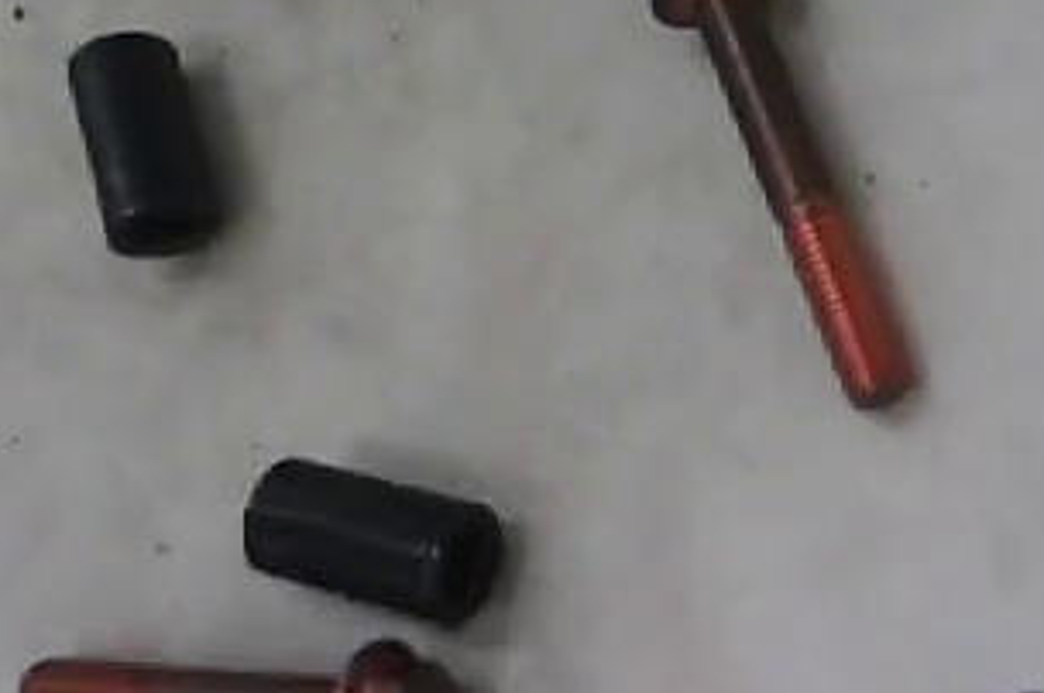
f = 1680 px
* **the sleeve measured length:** 3 centimetres
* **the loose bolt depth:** 22 centimetres
